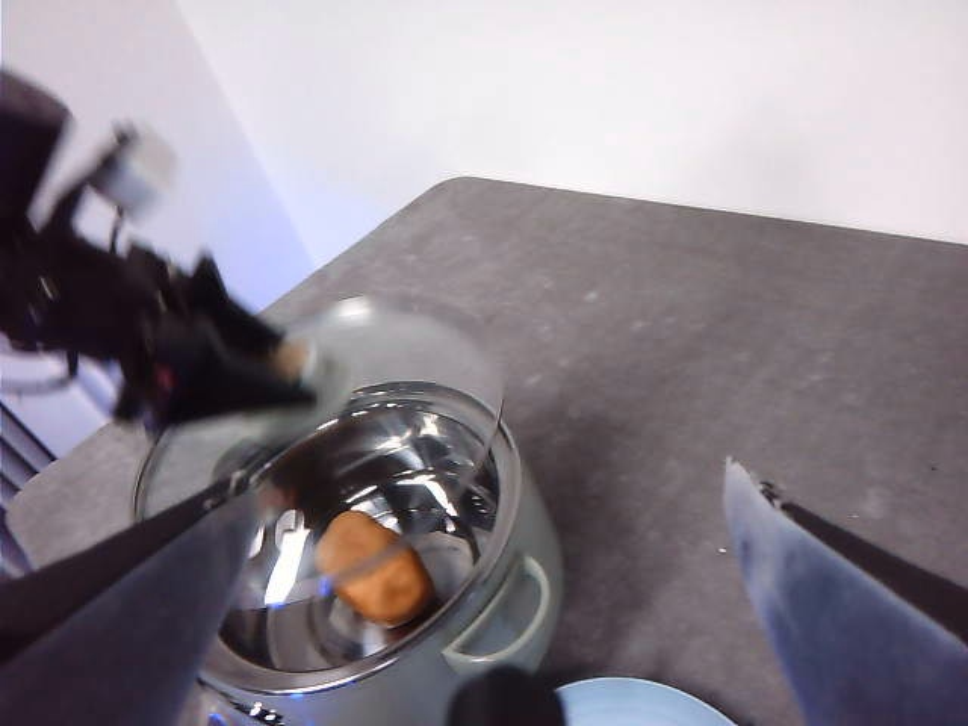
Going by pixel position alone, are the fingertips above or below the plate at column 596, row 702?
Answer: above
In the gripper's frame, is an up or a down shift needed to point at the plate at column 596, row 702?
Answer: down
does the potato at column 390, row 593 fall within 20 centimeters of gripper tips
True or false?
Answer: false
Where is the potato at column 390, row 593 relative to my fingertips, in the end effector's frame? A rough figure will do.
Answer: left: 7 centimeters, down: 23 centimeters and forward: 24 centimeters
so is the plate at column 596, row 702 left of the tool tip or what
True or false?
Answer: false
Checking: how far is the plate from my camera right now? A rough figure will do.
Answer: about 43 centimeters
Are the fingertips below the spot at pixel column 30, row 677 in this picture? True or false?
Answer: false
